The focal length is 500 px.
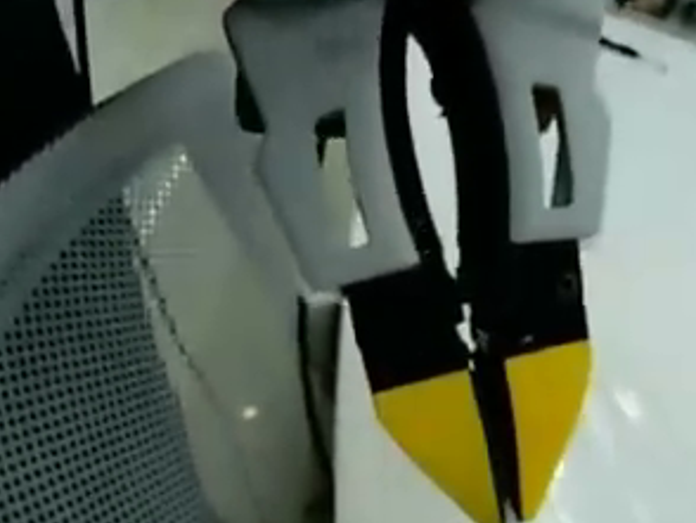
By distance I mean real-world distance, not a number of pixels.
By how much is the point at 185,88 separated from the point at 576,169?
0.18 m

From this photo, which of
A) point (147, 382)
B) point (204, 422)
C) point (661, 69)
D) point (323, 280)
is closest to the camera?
point (323, 280)

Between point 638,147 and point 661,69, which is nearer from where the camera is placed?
point 638,147

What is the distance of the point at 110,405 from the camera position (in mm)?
173

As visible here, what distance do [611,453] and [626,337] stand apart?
0.10 meters

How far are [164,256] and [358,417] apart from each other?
0.12 metres

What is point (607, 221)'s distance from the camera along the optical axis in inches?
15.90

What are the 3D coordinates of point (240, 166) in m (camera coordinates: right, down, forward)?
(-0.057, -0.048, 0.251)

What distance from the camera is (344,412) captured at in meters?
0.25

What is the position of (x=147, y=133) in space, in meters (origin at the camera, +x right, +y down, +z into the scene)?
(-0.087, -0.053, 0.195)

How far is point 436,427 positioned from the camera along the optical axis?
0.11 meters

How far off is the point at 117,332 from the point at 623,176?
49.8 centimetres

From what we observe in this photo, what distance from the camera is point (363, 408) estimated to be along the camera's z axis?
0.25m

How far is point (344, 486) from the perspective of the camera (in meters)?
0.22

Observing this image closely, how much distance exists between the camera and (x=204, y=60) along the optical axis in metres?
0.22

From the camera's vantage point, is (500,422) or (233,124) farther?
(233,124)

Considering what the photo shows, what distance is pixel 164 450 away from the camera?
194 millimetres

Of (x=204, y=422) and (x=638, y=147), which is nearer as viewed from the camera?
(x=204, y=422)

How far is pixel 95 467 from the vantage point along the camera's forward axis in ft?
0.52

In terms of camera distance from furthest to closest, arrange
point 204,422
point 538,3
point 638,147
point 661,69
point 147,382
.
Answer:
point 661,69
point 638,147
point 204,422
point 147,382
point 538,3

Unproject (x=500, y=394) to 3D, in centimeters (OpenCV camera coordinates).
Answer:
(3.6, 3.2, 11.3)

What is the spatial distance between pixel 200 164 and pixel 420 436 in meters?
0.17

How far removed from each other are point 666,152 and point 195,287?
1.955 ft
